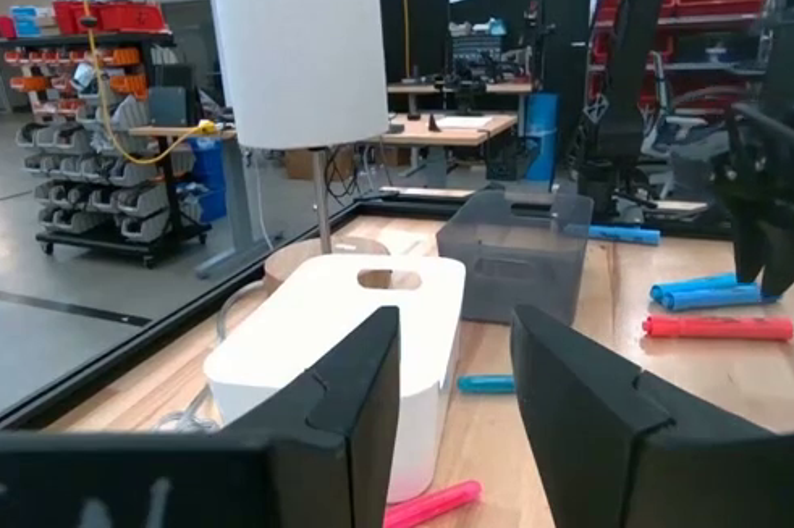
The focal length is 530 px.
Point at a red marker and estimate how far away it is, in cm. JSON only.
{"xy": [663, 326], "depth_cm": 45.9}
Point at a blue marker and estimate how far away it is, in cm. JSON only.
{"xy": [474, 383], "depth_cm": 40.1}
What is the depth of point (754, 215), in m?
0.411
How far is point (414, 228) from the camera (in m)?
0.780
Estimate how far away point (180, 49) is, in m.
2.907
